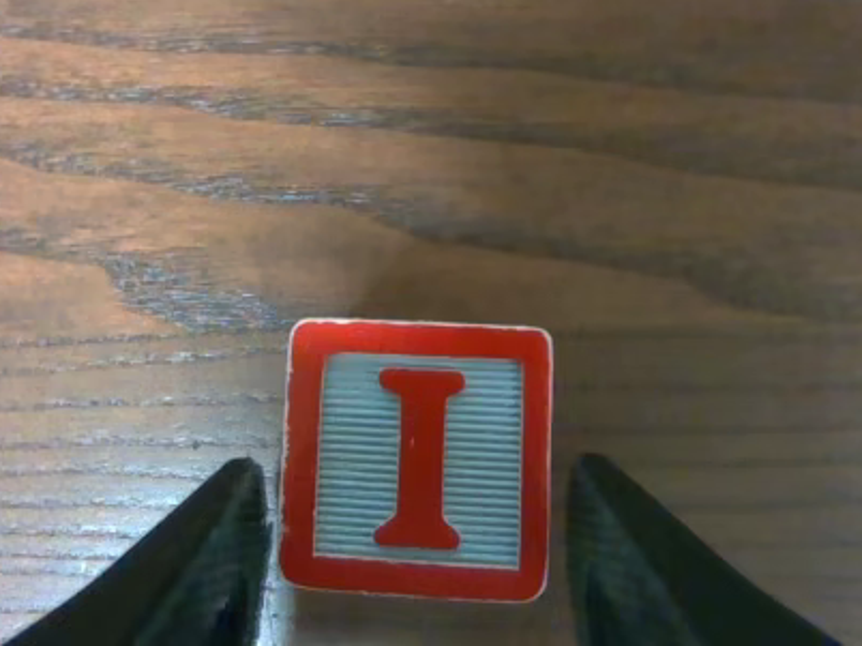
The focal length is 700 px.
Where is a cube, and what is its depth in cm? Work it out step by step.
Pixel: (417, 460)
Edges: (411, 595), (423, 323)
Apparent size = sqrt((423 - 411)^2 + (595 - 323)^2) = 272 px
Actual size: about 3.0 cm
Distance = focal length * actual size / apparent size = 700 * 3.0 / 272 = 7.7 cm
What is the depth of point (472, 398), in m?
0.077
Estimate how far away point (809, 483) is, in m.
0.102
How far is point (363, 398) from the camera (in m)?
0.078
